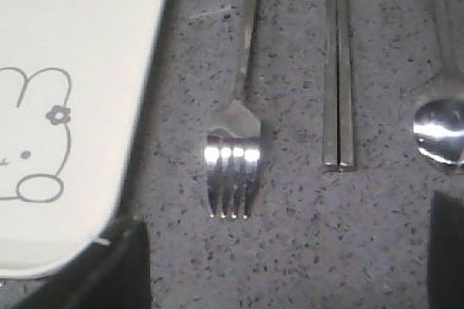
Input: Would you agree or disagree with calling it a mistake to say the spoon seen at (x=452, y=122) is left of the gripper from the camera's view?
(a) agree (b) disagree
Output: a
Input: Which edge of the photo, right or left, is the spoon seen at (x=452, y=122) nearer to?
(a) right (b) left
Output: a
